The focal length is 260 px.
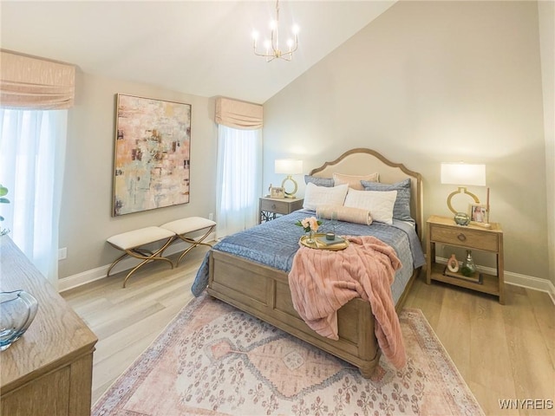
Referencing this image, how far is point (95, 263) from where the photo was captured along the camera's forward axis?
2848 millimetres

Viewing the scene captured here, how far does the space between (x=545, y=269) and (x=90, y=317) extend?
4.28m

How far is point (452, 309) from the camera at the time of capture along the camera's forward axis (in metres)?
2.34

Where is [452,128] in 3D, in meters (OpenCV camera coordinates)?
(1.99, -0.90, 2.98)

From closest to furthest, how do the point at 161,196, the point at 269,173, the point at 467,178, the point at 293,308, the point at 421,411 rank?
the point at 421,411 → the point at 293,308 → the point at 467,178 → the point at 161,196 → the point at 269,173

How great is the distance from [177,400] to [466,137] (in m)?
3.55

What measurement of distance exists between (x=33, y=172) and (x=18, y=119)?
444 mm

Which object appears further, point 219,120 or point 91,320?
point 219,120

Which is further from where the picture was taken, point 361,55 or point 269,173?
point 269,173

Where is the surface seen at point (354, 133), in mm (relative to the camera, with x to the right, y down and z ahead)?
(1079, -1042, 3684)

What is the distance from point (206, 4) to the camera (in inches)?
98.1

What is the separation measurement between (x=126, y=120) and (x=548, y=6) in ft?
13.4

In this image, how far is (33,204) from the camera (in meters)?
2.33

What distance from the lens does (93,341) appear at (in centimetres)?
72

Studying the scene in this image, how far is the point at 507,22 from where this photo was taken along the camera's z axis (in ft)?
8.64

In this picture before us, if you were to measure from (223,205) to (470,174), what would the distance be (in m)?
3.22

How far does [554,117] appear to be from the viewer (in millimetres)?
2270

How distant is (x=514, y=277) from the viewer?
277 cm

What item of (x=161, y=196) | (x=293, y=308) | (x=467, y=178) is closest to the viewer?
(x=293, y=308)

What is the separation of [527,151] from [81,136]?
176 inches

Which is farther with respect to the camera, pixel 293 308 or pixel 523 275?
pixel 523 275

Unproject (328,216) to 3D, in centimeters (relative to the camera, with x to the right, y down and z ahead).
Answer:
(55, 9, 286)

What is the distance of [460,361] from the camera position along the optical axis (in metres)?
1.74
